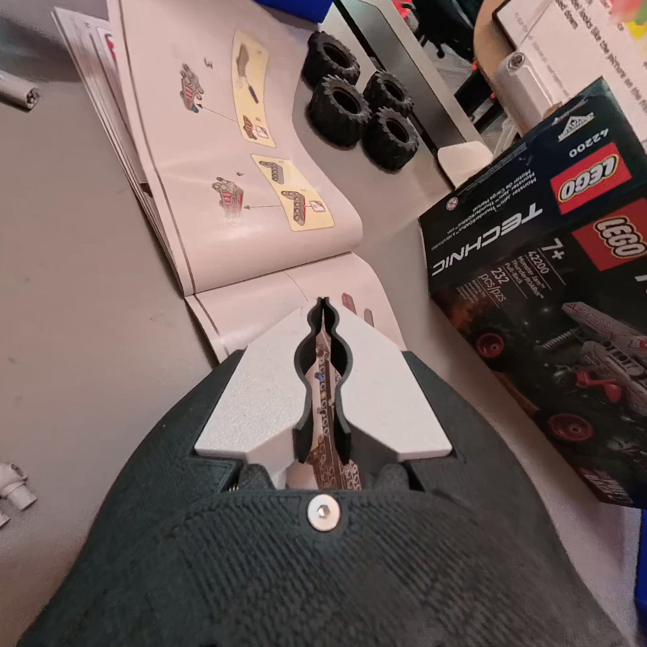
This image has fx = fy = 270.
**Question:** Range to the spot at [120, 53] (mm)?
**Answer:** 154

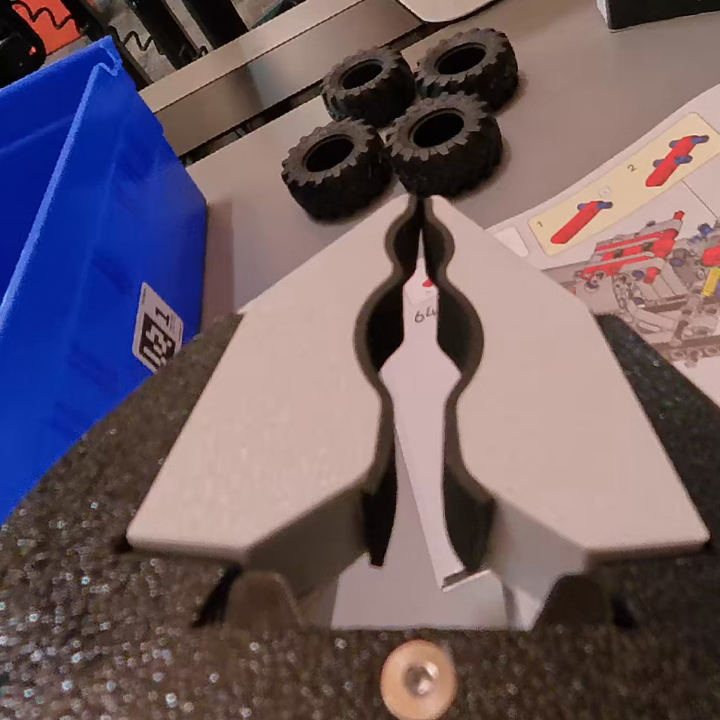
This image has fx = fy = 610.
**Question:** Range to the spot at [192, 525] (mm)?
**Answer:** 72

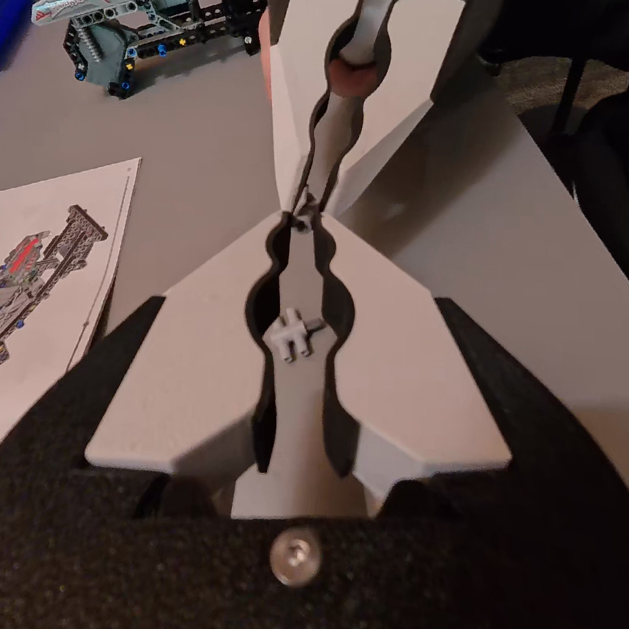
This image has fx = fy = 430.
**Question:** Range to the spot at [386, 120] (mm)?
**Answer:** 149

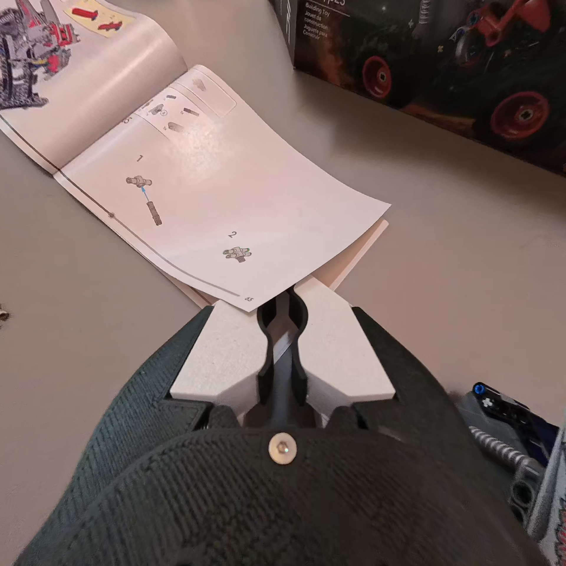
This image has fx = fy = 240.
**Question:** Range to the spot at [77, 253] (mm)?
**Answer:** 152

